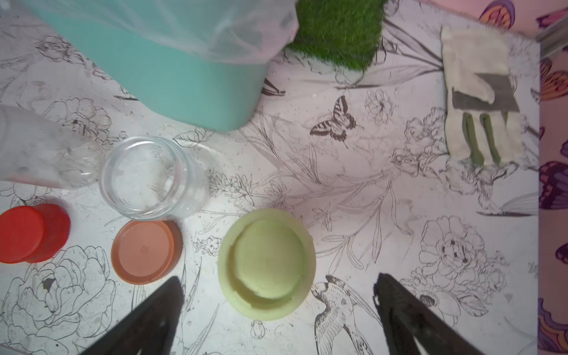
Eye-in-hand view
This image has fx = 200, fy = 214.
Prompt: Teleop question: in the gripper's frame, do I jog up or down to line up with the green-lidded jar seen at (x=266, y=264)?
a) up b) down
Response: b

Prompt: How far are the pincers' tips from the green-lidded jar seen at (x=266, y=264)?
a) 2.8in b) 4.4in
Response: a

